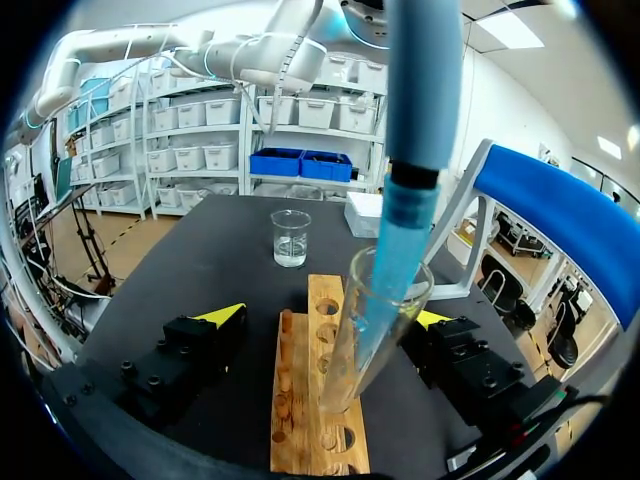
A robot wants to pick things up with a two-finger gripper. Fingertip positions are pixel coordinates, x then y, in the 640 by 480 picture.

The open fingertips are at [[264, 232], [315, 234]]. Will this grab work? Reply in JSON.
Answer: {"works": true}

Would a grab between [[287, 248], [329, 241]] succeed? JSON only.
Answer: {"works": false, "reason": "slips"}

